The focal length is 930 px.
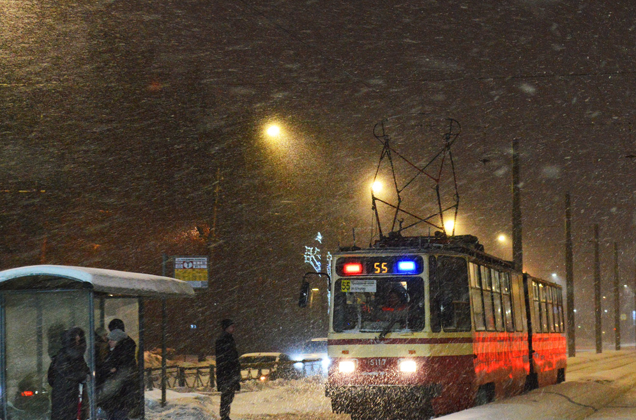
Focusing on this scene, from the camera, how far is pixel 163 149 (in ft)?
166

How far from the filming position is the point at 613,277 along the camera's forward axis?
7074 centimetres

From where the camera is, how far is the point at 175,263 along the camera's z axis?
18506mm

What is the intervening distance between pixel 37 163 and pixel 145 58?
338 inches

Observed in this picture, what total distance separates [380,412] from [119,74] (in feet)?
115

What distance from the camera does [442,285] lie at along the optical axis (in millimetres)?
16328

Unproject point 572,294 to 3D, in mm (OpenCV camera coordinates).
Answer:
(13105, 4340, 47847)

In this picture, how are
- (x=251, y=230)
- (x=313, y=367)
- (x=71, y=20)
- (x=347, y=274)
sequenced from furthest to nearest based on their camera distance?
(x=251, y=230) → (x=71, y=20) → (x=313, y=367) → (x=347, y=274)

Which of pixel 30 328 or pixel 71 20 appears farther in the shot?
pixel 71 20

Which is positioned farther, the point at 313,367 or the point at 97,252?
the point at 97,252

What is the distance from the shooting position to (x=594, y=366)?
41.3m

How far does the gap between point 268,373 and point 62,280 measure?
18.4 metres

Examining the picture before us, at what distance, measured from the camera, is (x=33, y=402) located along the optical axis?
576 inches

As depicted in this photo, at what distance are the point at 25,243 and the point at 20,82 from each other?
8.48m

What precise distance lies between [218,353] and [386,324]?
2.91 meters

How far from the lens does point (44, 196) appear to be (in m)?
45.6

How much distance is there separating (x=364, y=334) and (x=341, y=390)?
103cm

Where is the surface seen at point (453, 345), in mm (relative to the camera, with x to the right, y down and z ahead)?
(2332, 2323, 16054)

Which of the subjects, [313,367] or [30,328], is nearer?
[30,328]

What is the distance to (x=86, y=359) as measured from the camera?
1445 centimetres

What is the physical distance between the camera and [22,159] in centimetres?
4378

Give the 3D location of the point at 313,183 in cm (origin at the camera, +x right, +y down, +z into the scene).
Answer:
(-32, -184, 6380)

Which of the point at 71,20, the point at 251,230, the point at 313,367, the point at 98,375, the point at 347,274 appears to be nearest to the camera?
the point at 98,375
